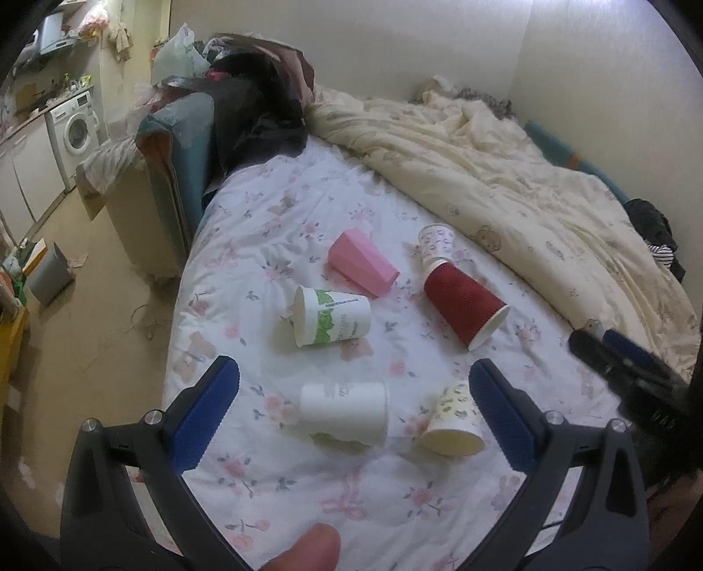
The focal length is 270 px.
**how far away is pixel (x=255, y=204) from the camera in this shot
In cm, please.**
Its depth is about 46.5 centimeters.

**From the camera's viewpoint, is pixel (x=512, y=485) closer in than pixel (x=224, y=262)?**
Yes

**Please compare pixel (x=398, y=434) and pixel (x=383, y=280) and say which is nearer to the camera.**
I'd say pixel (x=398, y=434).

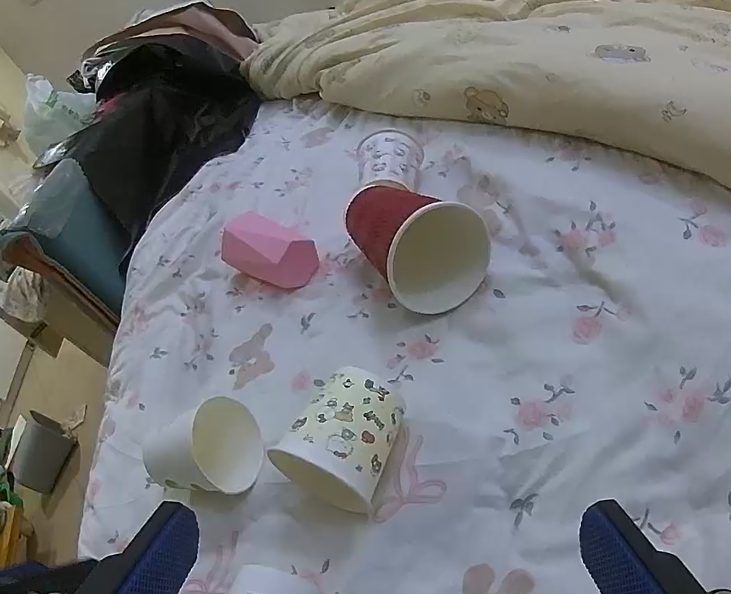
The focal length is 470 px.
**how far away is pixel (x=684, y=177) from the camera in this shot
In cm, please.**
Its depth is about 30.6 centimeters.

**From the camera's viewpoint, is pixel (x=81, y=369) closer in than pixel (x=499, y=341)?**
No

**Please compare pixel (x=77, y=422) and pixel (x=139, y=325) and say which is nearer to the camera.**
I'd say pixel (x=139, y=325).

